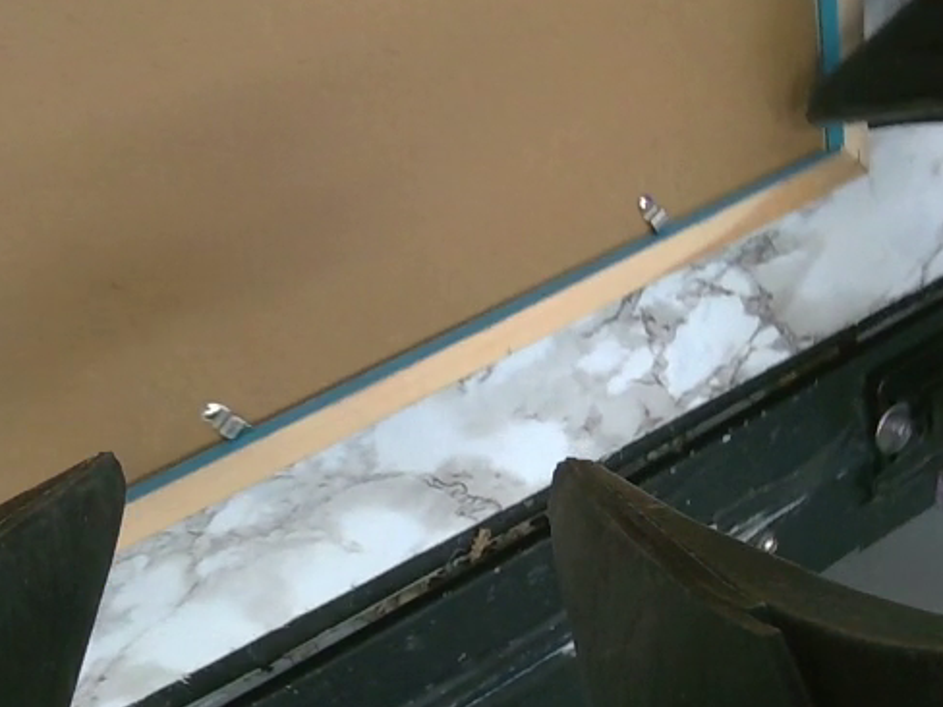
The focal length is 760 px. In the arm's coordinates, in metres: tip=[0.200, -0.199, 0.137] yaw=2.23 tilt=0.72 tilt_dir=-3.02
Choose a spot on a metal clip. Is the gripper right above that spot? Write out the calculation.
Metal clip: at (219, 414)
Going straight down, the gripper lands at: (209, 352)
Offset right in the picture ~ 0.001 m
Offset up in the picture ~ -0.021 m
Picture right, in the arm's axes = (cos(yaw), sin(yaw)) = (cos(2.23), sin(2.23)) = (-0.612, 0.790)
Picture up, in the arm's axes = (-sin(yaw), cos(yaw)) = (-0.790, -0.612)
Move = offset right * picture right + offset up * picture up = 0.001 * (-0.612, 0.790) + (-0.021) * (-0.790, -0.612) = (0.016, 0.014) m
New position = tip + move = (0.200, -0.199) + (0.016, 0.014) = (0.216, -0.185) m
Length of the move = sqrt(0.016**2 + 0.014**2) = 0.021 m
Lined up (within 0.02 m)? 0.021 >= 0.02, so no
